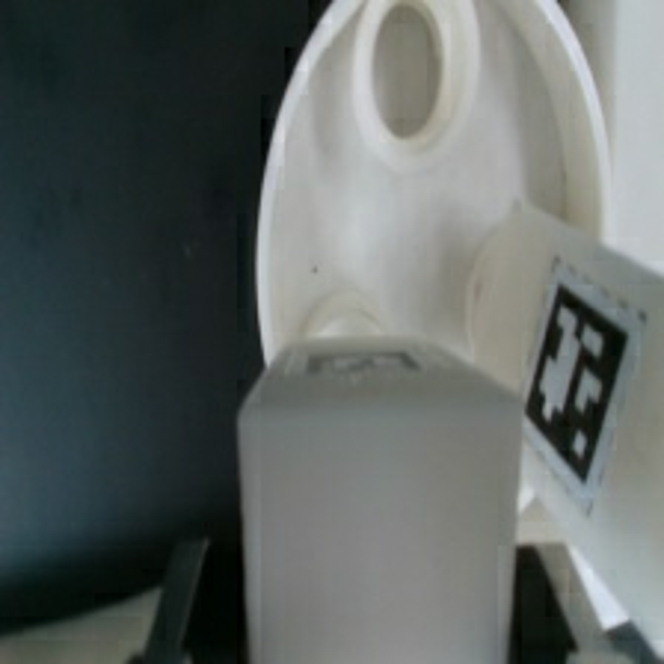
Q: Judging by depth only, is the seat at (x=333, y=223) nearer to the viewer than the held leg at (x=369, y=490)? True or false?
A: false
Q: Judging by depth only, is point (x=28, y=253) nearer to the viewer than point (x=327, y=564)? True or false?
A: false
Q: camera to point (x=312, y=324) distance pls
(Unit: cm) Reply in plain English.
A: About 15.5 cm.
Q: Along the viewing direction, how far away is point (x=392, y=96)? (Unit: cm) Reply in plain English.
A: 15.1 cm.
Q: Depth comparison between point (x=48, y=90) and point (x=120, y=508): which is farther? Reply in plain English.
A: That's point (x=120, y=508).
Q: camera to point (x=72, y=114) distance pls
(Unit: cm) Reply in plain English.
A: Roughly 14.8 cm.
